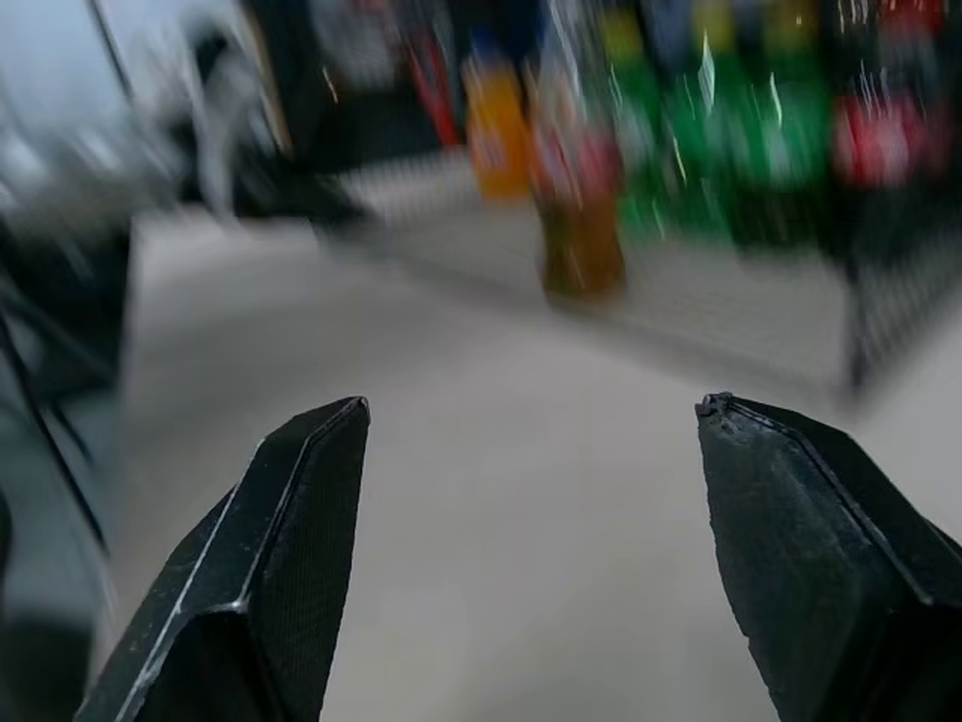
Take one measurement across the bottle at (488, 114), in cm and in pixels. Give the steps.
Real size ≈ 5.5 cm
Edges: (469, 116), (522, 113)
Apparent size = √((522 - 469)² + (116 - 113)²) = 53 px
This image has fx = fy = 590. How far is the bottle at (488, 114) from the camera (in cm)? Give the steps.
Distance from the camera = focal length × real size / apparent size = 590 × 5.5 / 53 = 61.2 cm
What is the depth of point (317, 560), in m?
0.072
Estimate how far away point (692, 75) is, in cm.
41.2
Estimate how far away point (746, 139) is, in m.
0.390
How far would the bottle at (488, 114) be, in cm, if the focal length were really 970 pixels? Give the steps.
Distance from the camera = focal length × real size / apparent size = 970 × 5.5 / 53 = 100.7 cm
